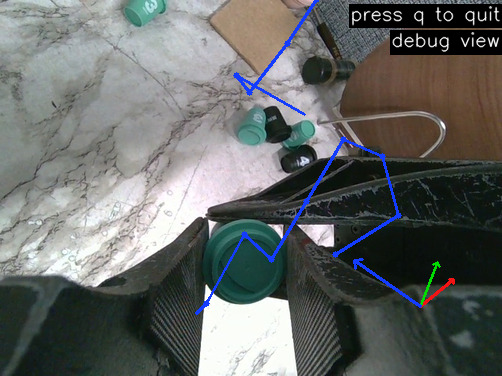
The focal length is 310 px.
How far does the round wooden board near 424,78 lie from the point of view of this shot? 374 mm
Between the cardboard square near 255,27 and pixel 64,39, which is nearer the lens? Pixel 64,39
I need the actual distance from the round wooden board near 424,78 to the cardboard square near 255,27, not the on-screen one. 239 mm
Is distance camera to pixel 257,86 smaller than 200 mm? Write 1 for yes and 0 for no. 0
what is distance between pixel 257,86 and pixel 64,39 233 mm
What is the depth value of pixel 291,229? 125 mm
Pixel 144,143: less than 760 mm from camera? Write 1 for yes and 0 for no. 1
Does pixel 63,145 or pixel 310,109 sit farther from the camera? Pixel 310,109
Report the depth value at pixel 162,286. 73 mm
